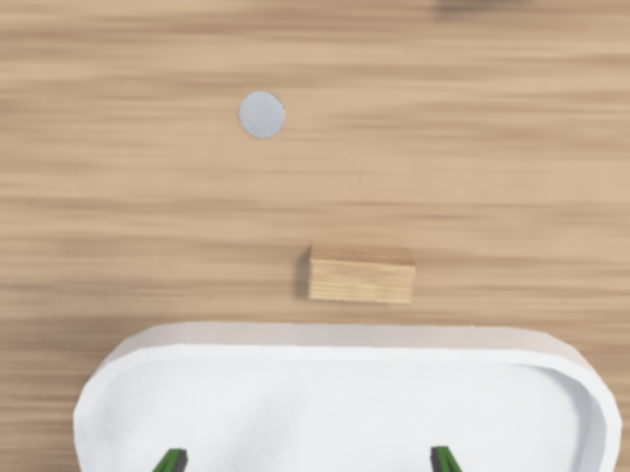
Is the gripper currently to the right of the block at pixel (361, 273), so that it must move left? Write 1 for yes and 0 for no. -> 0
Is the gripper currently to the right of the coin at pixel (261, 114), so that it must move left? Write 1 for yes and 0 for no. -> 1
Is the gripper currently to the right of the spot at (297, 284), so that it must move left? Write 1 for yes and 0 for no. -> 1
